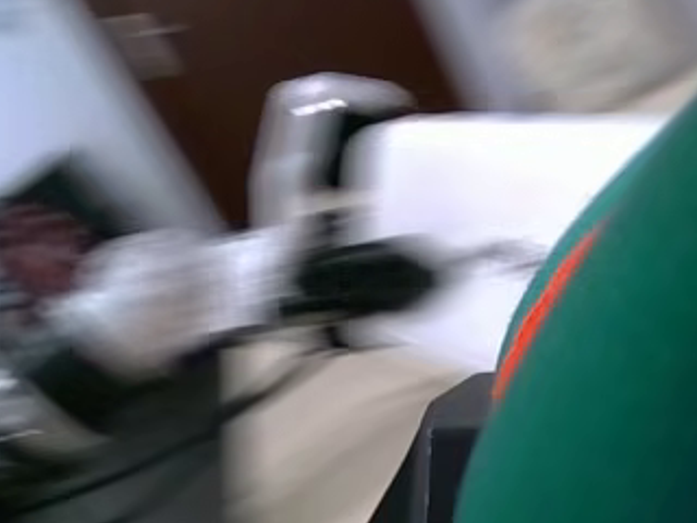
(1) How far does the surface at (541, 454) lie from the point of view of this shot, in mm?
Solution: 50 mm, roughly.
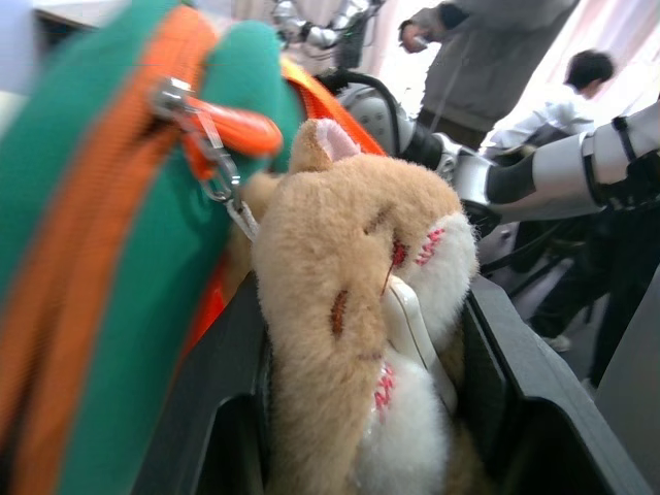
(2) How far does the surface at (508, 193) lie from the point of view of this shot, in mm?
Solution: 343 mm, roughly.
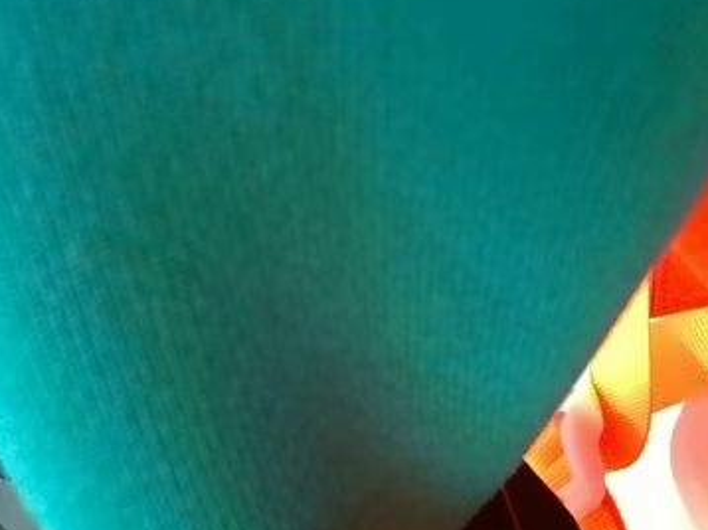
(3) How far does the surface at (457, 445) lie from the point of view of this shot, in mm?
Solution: 60 mm, roughly.
